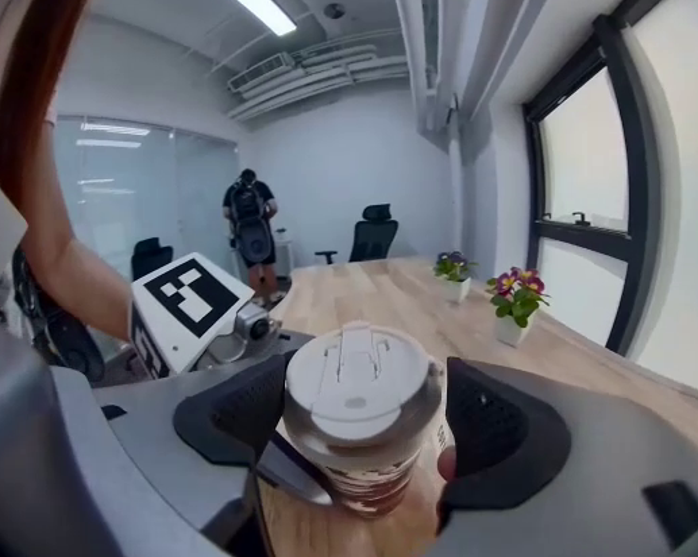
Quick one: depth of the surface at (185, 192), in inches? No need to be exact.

The depth is 87 in.

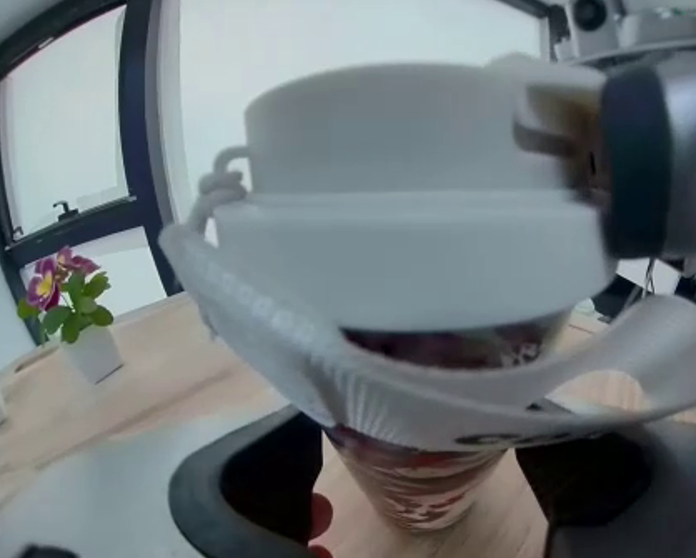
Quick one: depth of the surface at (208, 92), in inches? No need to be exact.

The depth is 28 in.

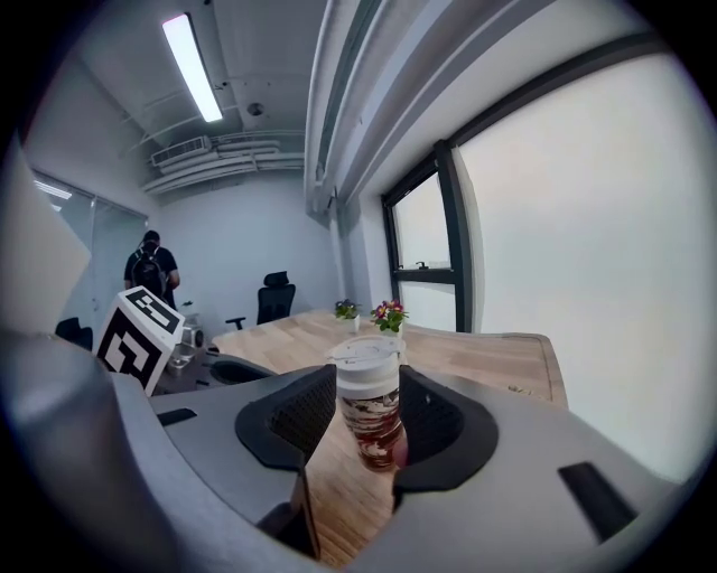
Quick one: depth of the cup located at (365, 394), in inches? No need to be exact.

The depth is 5 in.

